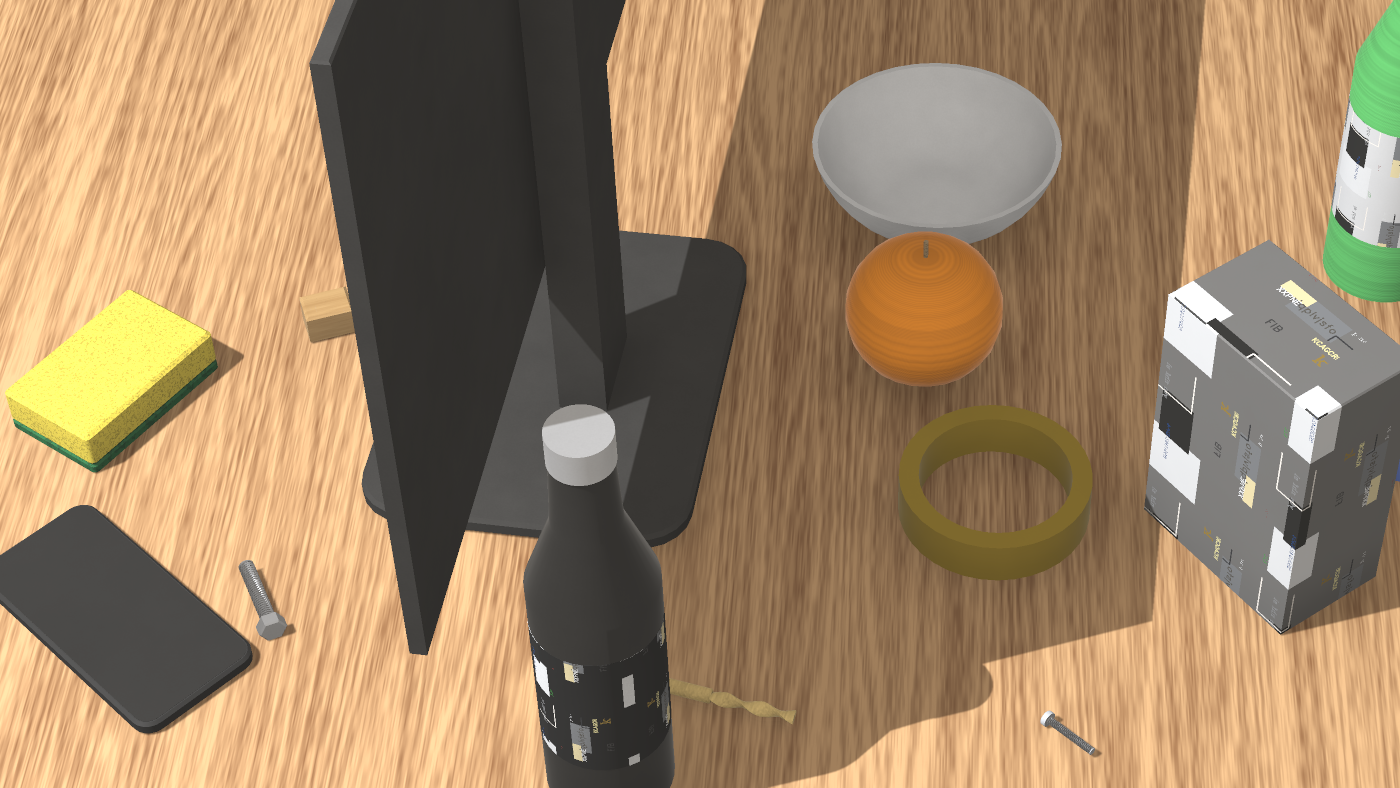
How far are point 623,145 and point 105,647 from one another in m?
0.440

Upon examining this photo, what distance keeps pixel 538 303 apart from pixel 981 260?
0.241 m

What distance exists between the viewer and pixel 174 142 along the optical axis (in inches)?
65.78

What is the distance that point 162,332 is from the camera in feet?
5.000

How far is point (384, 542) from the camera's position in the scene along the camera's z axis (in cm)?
145.4

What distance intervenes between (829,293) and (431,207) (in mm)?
415

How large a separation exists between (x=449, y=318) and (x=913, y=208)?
0.430 m

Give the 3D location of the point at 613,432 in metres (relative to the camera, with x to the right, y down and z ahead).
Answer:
(-0.035, 0.016, 1.184)

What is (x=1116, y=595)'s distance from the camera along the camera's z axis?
141.4 cm

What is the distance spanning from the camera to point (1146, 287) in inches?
61.46

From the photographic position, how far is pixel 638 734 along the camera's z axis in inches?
50.83

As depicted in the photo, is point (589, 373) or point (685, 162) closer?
point (589, 373)

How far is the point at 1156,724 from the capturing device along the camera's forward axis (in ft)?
4.459

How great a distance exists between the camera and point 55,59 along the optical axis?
5.665ft

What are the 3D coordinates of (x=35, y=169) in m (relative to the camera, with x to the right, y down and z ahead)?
(-0.380, -0.128, 1.659)

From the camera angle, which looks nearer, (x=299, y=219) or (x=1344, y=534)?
(x=1344, y=534)

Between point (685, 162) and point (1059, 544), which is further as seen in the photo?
point (685, 162)
